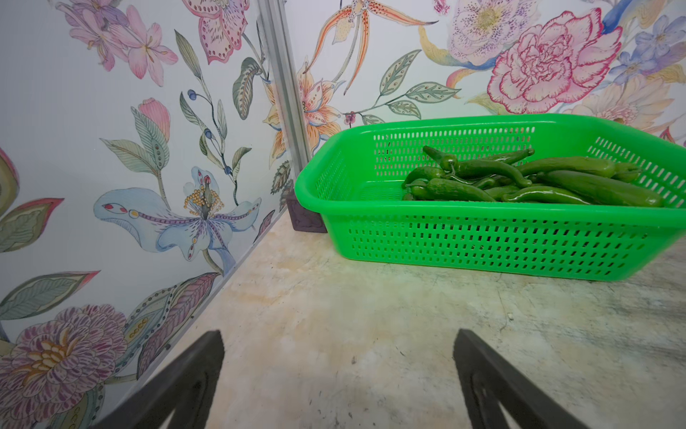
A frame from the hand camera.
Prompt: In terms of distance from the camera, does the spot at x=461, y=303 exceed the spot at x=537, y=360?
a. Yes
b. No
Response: a

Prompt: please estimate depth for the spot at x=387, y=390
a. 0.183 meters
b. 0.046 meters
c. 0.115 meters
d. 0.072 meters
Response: a

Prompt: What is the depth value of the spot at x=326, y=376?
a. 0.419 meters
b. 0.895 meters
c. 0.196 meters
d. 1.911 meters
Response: c

